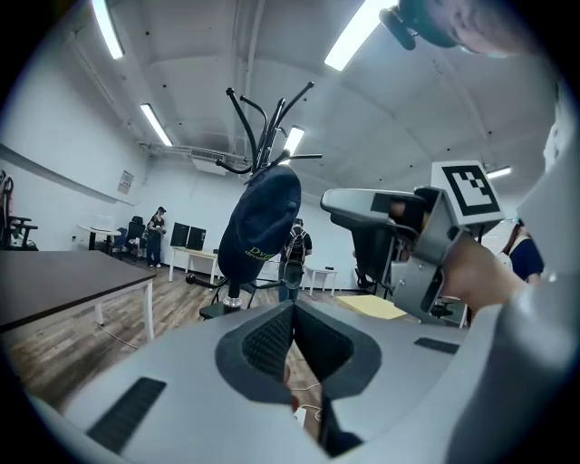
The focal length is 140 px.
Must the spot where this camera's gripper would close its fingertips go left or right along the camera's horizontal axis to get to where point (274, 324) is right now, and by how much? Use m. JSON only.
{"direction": "left", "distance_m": 0.019}

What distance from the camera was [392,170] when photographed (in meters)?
3.004

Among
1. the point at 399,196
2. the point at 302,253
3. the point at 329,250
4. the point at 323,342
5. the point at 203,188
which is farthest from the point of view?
the point at 329,250

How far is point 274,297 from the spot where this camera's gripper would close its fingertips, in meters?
3.173

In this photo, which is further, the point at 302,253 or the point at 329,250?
the point at 329,250

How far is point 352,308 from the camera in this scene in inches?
42.52

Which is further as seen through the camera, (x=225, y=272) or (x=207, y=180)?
(x=207, y=180)

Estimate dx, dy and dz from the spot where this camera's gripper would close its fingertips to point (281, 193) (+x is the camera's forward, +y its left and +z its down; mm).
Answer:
(144, 25, -128)

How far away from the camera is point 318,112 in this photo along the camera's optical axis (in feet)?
6.559

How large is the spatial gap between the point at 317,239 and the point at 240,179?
2835 mm

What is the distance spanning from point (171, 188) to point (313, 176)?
13.667ft

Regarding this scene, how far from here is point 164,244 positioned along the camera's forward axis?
117.03 inches

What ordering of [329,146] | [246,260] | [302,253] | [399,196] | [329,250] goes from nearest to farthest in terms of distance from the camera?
1. [399,196]
2. [246,260]
3. [302,253]
4. [329,146]
5. [329,250]

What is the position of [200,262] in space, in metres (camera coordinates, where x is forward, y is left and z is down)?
(3.220, 2.386, 0.793)

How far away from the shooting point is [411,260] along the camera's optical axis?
99 millimetres

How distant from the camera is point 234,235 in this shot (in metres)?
0.256

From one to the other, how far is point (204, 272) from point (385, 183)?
5.859 meters

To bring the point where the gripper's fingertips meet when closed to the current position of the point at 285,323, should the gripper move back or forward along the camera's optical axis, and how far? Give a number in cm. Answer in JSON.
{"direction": "back", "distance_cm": 2.1}

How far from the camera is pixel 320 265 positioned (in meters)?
4.026

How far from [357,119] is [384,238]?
116.63 inches

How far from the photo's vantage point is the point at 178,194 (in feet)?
10.299

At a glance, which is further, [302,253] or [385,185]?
[385,185]

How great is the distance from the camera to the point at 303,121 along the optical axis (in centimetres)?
226.3

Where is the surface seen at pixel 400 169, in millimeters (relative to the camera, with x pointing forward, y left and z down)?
(2874, -2906, -1668)

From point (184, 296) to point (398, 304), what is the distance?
2.784 metres

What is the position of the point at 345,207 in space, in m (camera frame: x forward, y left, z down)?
(0.143, -0.061, -0.028)

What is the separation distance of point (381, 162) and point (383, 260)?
391.5cm
